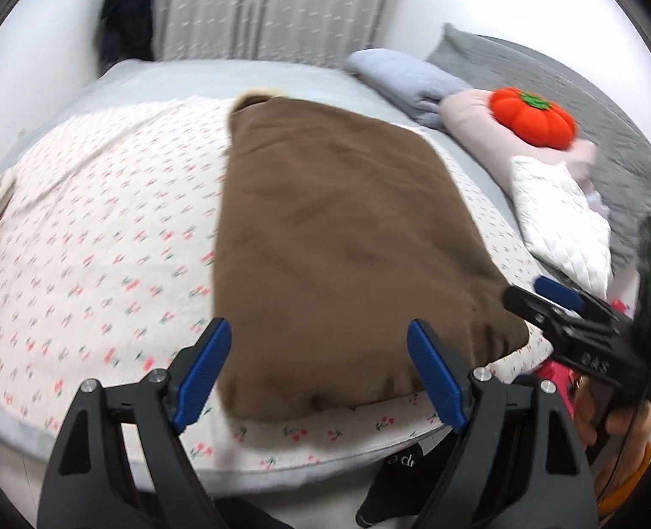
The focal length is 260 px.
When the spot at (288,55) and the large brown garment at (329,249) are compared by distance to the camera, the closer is the large brown garment at (329,249).
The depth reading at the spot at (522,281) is 0.369 m.
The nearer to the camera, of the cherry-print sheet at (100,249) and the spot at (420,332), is the spot at (420,332).
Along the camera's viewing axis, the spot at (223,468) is 0.138 m out.
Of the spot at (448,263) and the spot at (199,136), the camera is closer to the spot at (448,263).
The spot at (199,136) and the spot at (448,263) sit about 0.467 m from each other.
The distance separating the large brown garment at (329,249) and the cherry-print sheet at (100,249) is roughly 0.259 m.
